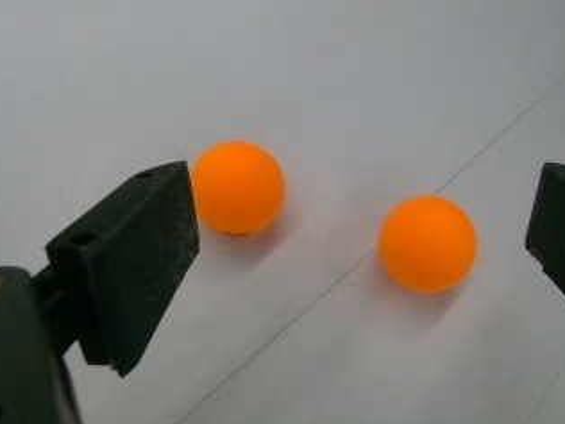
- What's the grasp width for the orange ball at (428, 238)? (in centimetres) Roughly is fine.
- 4 centimetres
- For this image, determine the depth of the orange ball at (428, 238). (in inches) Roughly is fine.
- 6 inches
